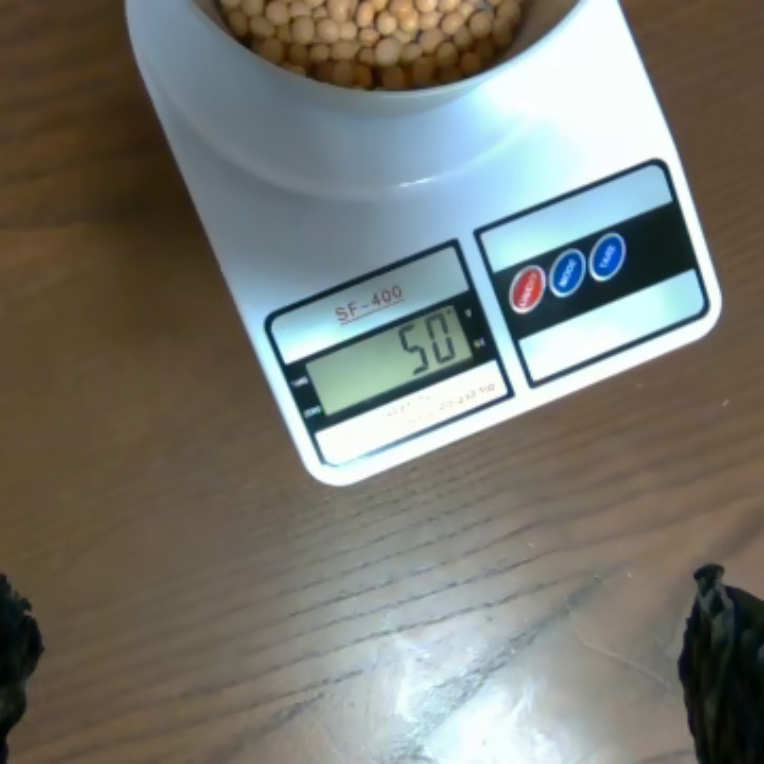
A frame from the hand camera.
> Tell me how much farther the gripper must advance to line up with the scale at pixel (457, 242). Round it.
Still 6 in.
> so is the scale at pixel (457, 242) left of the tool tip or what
no
